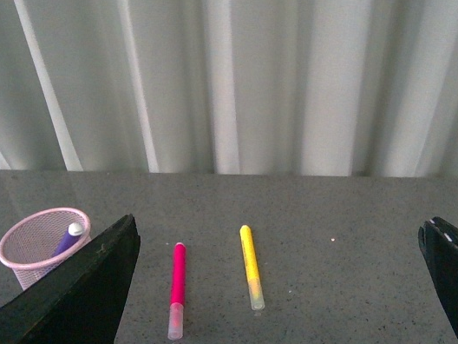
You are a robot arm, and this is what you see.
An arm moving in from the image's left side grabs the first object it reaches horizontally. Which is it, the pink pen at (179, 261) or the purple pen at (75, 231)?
the purple pen
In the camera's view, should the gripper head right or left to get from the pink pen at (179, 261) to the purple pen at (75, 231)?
left
